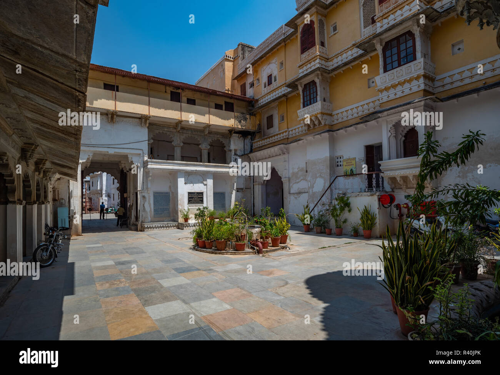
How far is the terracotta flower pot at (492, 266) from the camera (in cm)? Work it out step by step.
Edge pixels: (492, 258), (492, 274)
Physical span ≈ 34.6 cm
Apparent span = 274 − 258 = 16 px
Focal length ≈ 280 px
Depth = focal length × physical span ÷ apparent span = 280 × 34.6 ÷ 16 = 605.5 cm
